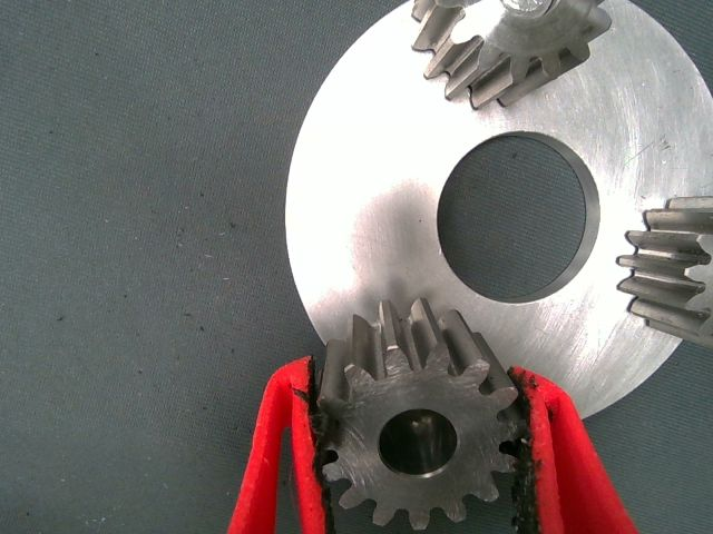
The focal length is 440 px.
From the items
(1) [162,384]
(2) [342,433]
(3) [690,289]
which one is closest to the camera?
(2) [342,433]

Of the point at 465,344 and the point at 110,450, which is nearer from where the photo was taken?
the point at 465,344

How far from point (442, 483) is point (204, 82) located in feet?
0.39

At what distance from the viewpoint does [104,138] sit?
12.4 centimetres

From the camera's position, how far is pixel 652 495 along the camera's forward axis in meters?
0.16

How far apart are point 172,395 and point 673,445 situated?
175 millimetres

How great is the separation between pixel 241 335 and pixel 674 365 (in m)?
0.15

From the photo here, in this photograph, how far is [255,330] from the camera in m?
0.14

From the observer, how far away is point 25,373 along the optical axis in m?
0.13

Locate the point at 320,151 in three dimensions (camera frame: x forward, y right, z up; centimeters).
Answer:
(12.3, -1.2, 3.4)

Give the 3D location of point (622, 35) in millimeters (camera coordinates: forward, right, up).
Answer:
(125, 75, 69)

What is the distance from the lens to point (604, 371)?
14.1cm

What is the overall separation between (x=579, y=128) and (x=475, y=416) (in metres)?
0.10

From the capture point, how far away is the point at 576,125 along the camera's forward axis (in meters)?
0.13

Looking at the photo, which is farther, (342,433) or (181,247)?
(181,247)

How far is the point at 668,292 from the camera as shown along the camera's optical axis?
0.389ft

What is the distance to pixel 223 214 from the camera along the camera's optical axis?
130 mm

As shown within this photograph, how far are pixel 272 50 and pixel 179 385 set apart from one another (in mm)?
105

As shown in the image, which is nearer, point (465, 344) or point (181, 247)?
point (465, 344)

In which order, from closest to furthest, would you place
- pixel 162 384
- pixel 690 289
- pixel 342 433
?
pixel 342 433
pixel 690 289
pixel 162 384

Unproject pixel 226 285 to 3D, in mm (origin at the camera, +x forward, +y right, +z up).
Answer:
(133, -42, -4)

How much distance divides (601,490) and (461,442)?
0.077 ft

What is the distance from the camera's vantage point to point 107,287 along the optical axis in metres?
0.13
